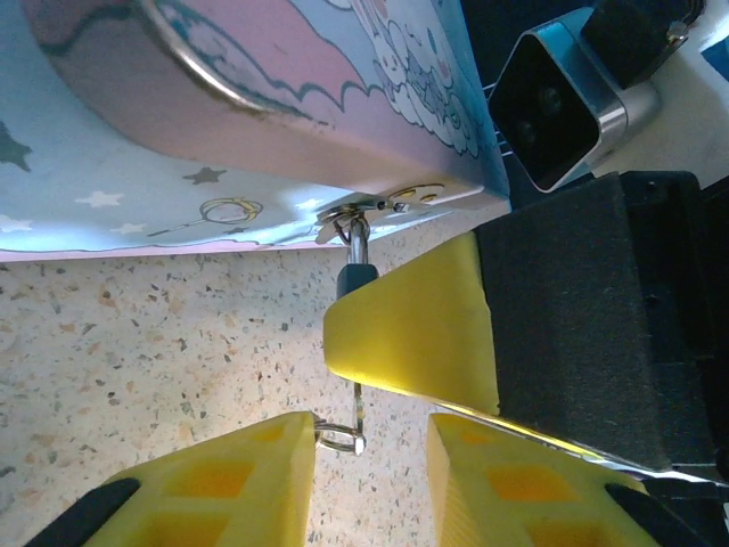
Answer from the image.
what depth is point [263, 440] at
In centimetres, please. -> 7.7
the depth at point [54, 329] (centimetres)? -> 10.0
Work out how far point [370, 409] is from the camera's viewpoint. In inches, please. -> 8.2
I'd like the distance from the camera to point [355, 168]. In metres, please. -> 0.080
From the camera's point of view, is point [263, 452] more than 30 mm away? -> Yes
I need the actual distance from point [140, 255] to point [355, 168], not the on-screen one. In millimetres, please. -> 71
